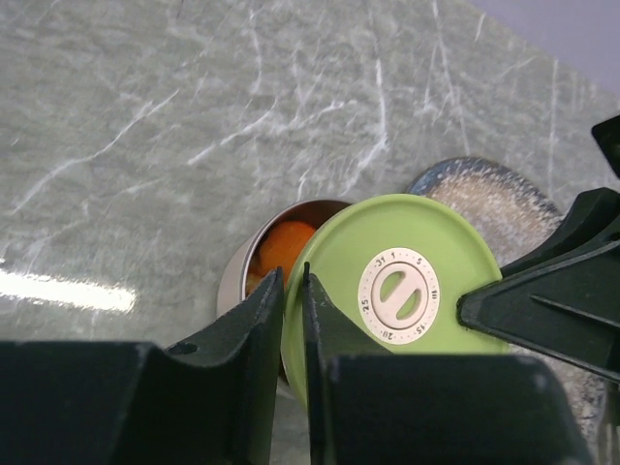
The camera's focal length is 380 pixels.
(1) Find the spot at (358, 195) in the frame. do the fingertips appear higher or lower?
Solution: lower
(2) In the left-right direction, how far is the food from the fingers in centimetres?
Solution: 0.7 to the left
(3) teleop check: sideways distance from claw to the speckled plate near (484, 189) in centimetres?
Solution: 17.9 to the right
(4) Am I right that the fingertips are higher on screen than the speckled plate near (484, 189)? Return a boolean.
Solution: false
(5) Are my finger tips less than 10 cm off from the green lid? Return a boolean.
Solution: true
